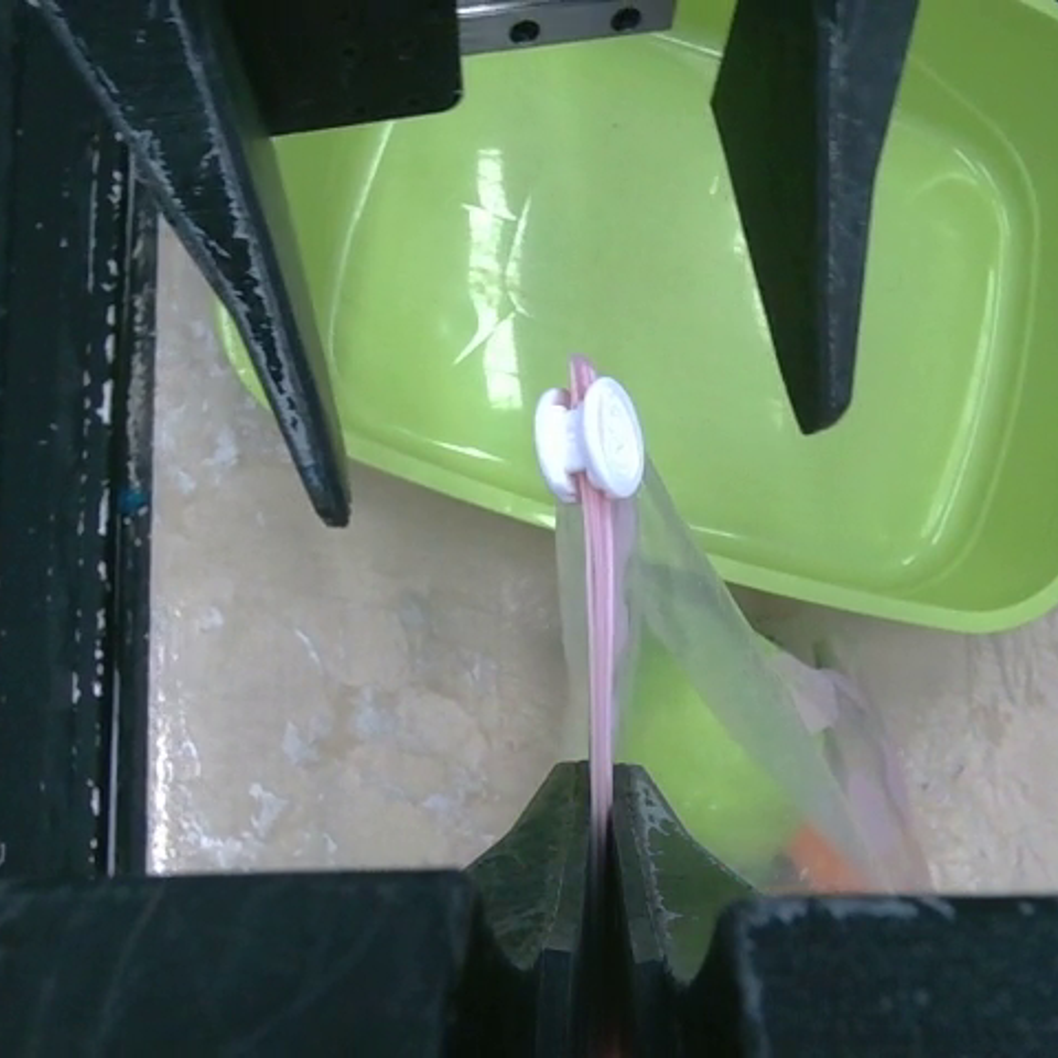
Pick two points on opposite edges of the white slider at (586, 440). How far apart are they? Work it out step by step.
True size ~ 1.5 cm
Opposite edges: (535, 446), (643, 434)
Size in the image = sqrt((643 - 535)**2 + (446 - 434)**2) = 109 px
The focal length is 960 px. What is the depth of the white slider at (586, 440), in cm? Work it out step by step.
Depth = focal length * true size / size in the image = 960 * 1.5 / 109 = 13.2 cm
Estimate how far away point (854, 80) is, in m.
0.142
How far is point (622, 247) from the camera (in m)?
0.438
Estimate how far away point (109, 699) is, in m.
0.376
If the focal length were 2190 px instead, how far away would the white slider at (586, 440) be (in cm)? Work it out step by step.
Depth = focal length * true size / size in the image = 2190 * 1.5 / 109 = 30.1 cm
